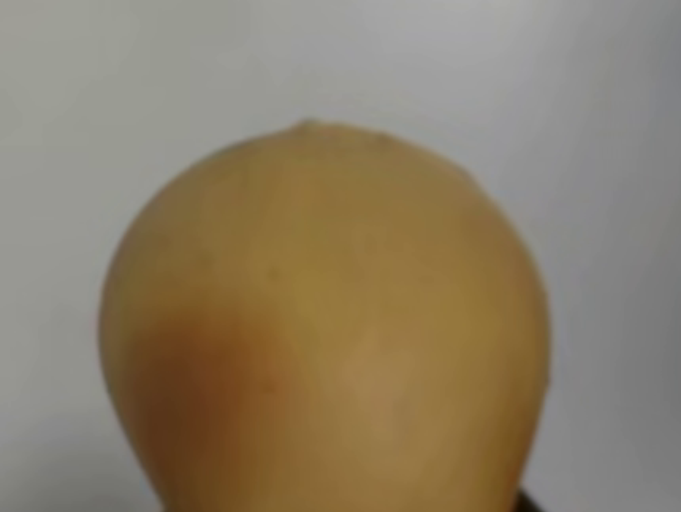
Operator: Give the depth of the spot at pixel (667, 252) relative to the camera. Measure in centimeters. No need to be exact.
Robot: 27 centimeters
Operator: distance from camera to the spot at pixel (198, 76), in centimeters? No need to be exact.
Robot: 27 centimeters
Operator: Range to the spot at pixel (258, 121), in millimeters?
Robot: 268 millimeters
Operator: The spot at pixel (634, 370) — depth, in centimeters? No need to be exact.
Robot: 27 centimeters
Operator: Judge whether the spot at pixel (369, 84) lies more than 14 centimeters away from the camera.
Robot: yes
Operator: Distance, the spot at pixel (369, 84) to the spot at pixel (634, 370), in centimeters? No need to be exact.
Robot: 11 centimeters
